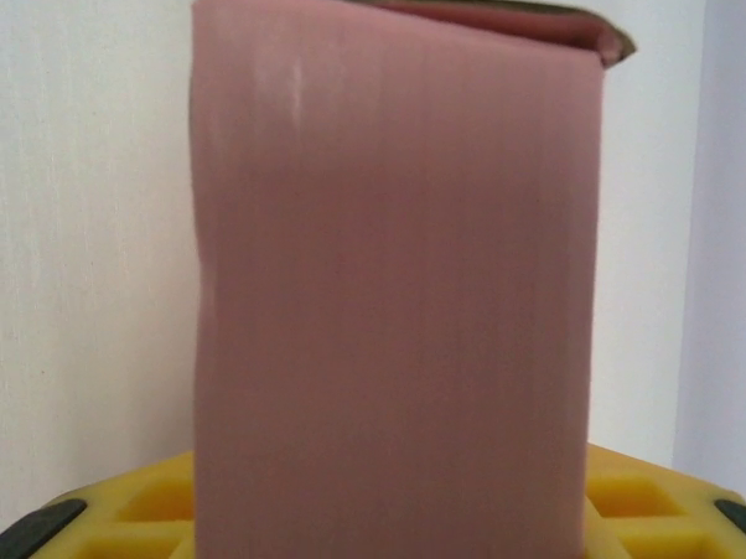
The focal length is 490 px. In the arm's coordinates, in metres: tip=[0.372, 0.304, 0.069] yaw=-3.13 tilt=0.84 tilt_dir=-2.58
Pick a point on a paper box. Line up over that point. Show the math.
Paper box: at (398, 153)
Going straight down, the gripper lands at: (268, 383)
Gap right in the picture ≈ -0.025 m (as if seen from straight overhead; perspective puts the point's pixel right of the landing spot)
Gap up in the picture ≈ 0.049 m
Picture right, in the arm's axes = (cos(yaw), sin(yaw)) = (cos(-3.13), sin(-3.13)) = (-1.000, -0.012)
Picture up, in the arm's axes = (-sin(yaw), cos(yaw)) = (0.012, -1.000)
Move = gap right × picture right + gap up × picture up = -0.025 × (-1.000, -0.012) + 0.049 × (0.012, -1.000) = (0.026, -0.049) m
Target = tip + move = (0.372, 0.304) + (0.026, -0.049) = (0.398, 0.255) m
Distance to move = √(0.026² + (-0.049)²) = 0.055 m
Lined up before the move (within 0.02 m)? 0.055 ≥ 0.02, so no
